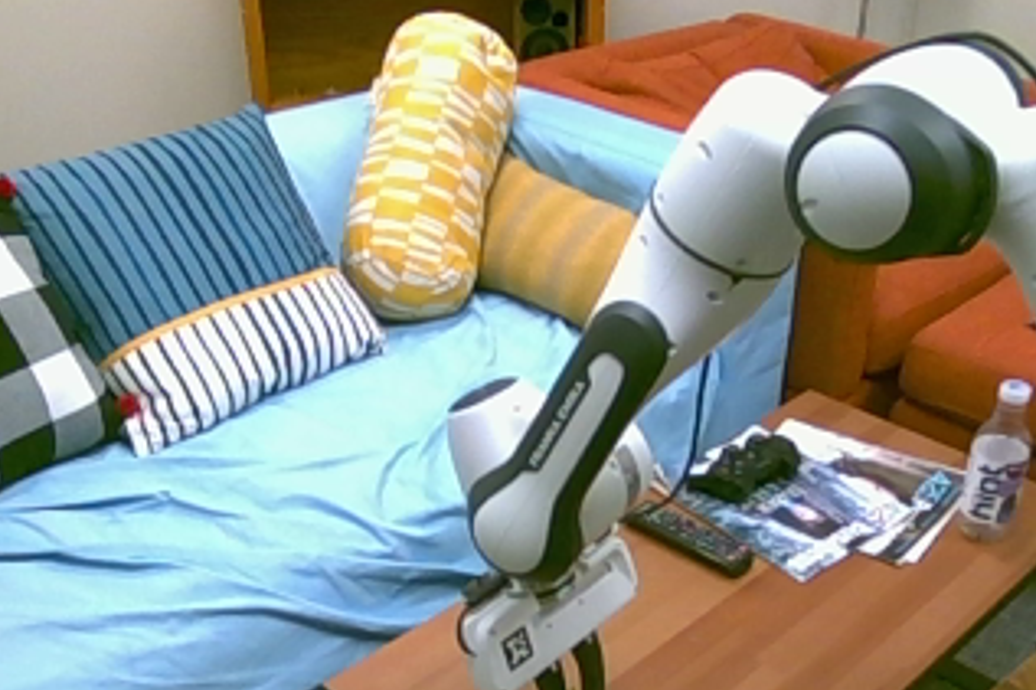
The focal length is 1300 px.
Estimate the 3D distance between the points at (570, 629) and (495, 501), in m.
0.231
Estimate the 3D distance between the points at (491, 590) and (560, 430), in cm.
23.3
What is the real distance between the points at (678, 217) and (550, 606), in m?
0.414
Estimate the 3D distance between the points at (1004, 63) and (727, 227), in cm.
19.8
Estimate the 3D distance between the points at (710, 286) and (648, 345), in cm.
5.8
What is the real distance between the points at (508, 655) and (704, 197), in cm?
45.2
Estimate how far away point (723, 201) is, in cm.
85.2
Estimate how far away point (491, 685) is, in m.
1.128
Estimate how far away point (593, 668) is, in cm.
122.2
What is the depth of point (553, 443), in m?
0.950
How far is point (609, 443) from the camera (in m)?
0.935
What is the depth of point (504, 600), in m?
1.141
